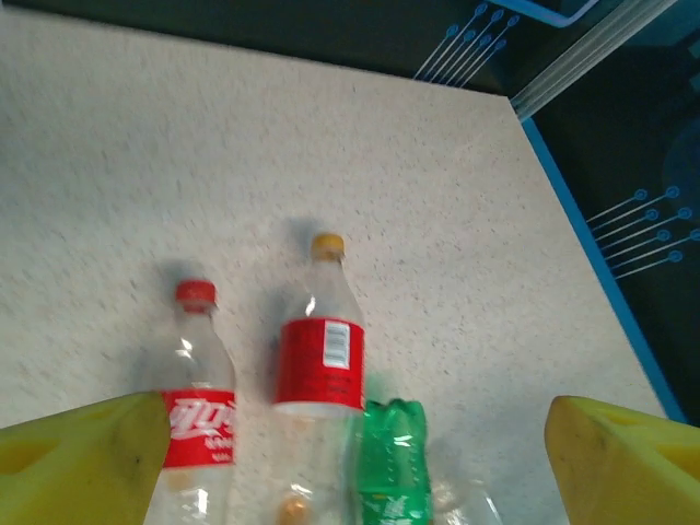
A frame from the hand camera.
**Question:** If you extend the line from the white bottle located at (193, 374) through the green bottle located at (392, 487) beyond the green bottle located at (392, 487), does it keep heading left or right horizontally?
**Answer:** right

**Question:** If a person looks straight into the lens, is the green bottle located at (392, 487) on their left side relative to the white bottle located at (193, 374)?
**Answer:** yes

